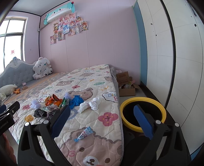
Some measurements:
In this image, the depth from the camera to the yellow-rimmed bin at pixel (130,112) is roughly 48 cm.
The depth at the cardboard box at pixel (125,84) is 171 cm.
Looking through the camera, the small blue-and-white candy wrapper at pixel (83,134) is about 22 cm away.
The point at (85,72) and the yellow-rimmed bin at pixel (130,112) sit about 113 cm from each other.
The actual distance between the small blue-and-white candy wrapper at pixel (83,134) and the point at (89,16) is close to 219 cm.
